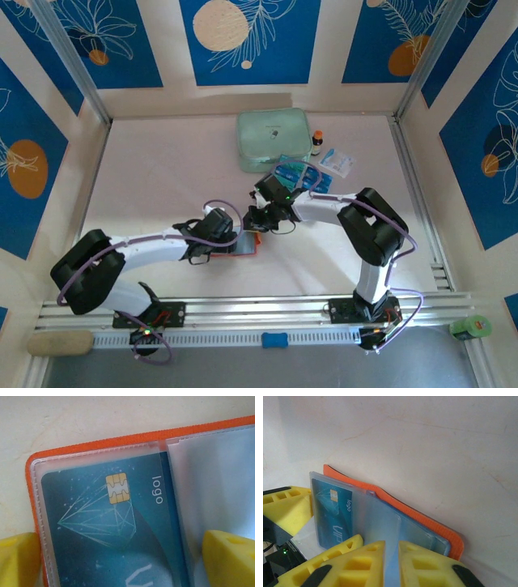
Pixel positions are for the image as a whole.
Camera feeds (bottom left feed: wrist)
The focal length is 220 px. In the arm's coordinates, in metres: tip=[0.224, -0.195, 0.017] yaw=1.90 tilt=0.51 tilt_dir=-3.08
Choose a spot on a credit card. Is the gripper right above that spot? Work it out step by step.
Credit card: at (100, 517)
Going straight down, the gripper lands at: (120, 542)
Offset right in the picture ≈ -0.009 m
Offset up in the picture ≈ 0.014 m
Picture right, in the arm's axes = (cos(yaw), sin(yaw)) = (cos(1.90), sin(1.90)) = (-0.323, 0.946)
Picture up, in the arm's axes = (-sin(yaw), cos(yaw)) = (-0.946, -0.323)
Move = offset right * picture right + offset up * picture up = -0.009 * (-0.323, 0.946) + 0.014 * (-0.946, -0.323) = (-0.010, -0.013) m
Goal = tip + move = (0.224, -0.195) + (-0.010, -0.013) = (0.214, -0.208) m
Length of the move = sqrt((-0.010)^2 + (-0.013)^2) = 0.016 m
Lined up (within 0.02 m)? 0.016 < 0.02, so yes
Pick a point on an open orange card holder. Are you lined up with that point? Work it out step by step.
Open orange card holder: at (105, 443)
Going straight down, the gripper lands at: (120, 542)
Offset right in the picture ≈ -0.006 m
Offset up in the picture ≈ 0.043 m
Picture right, in the arm's axes = (cos(yaw), sin(yaw)) = (cos(1.90), sin(1.90)) = (-0.323, 0.946)
Picture up, in the arm's axes = (-sin(yaw), cos(yaw)) = (-0.946, -0.323)
Move = offset right * picture right + offset up * picture up = -0.006 * (-0.323, 0.946) + 0.043 * (-0.946, -0.323) = (-0.039, -0.020) m
Goal = tip + move = (0.224, -0.195) + (-0.039, -0.020) = (0.185, -0.215) m
Length of the move = sqrt((-0.039)^2 + (-0.020)^2) = 0.044 m
Lined up (within 0.02 m)? 0.044 >= 0.02, so no
